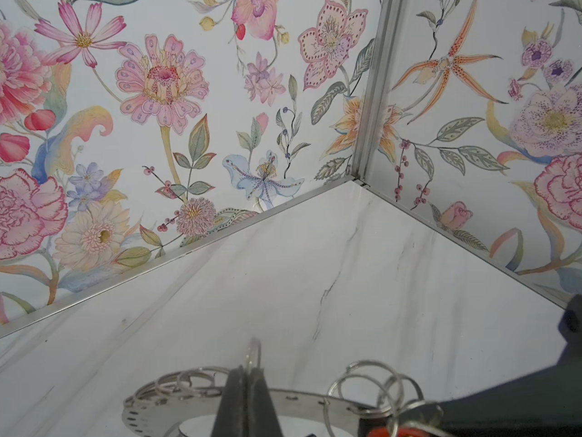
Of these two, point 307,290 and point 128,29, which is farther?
point 307,290

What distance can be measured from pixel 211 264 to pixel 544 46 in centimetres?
63.4

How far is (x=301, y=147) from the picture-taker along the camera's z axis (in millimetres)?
737

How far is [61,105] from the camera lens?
39.0 cm

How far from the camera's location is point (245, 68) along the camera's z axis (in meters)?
0.550

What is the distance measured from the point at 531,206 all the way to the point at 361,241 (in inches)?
11.60

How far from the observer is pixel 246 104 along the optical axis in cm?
58.9

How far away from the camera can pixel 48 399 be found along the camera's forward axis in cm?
36.9

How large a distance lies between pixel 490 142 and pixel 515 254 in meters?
0.210

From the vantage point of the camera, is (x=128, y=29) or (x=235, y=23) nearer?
(x=128, y=29)

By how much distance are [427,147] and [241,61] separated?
446mm

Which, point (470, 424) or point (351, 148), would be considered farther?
point (351, 148)

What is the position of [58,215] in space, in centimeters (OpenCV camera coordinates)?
(-38.2, -0.4, 45.1)

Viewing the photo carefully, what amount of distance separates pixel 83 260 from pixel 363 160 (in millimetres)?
701

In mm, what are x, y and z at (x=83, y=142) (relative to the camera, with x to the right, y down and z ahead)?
(-324, -111, 431)

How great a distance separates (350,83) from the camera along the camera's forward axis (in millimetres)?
726

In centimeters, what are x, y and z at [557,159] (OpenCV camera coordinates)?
(42.6, -9.1, 56.9)

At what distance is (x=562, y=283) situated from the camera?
62.6 cm

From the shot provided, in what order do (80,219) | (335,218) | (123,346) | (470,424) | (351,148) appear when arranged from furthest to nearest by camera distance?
(351,148) → (335,218) → (80,219) → (123,346) → (470,424)

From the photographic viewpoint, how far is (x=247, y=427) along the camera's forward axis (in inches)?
2.76

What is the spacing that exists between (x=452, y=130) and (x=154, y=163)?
59.6 centimetres

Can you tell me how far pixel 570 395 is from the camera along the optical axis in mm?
103

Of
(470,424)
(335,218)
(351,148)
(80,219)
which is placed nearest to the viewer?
(470,424)
